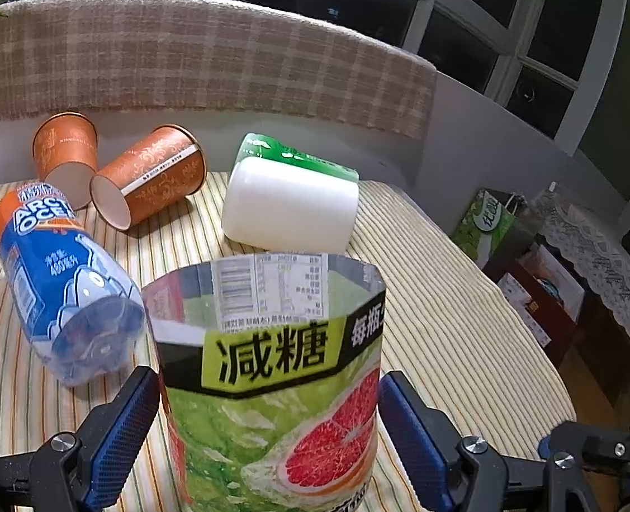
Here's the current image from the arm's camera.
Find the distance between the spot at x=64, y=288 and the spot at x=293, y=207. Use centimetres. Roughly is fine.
17 cm
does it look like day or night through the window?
night, it's dark outside
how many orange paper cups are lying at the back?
there are two orange paper cups.
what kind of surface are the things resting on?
a striped cloth surface
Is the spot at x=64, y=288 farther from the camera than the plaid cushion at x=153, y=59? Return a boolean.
False
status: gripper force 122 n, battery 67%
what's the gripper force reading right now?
the gripper force is 122 n.
